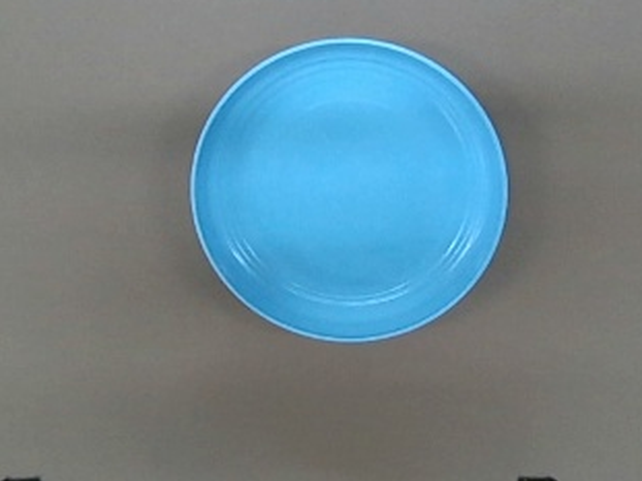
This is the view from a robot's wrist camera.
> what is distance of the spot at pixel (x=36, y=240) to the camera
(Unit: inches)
21.4 inches
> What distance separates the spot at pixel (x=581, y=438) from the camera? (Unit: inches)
22.7 inches
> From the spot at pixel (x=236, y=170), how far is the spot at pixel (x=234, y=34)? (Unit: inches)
3.4 inches
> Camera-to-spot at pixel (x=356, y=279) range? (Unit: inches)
21.2 inches
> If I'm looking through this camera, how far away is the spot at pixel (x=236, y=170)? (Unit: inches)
20.3 inches
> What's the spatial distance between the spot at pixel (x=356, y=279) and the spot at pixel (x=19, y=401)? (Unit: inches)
10.3 inches
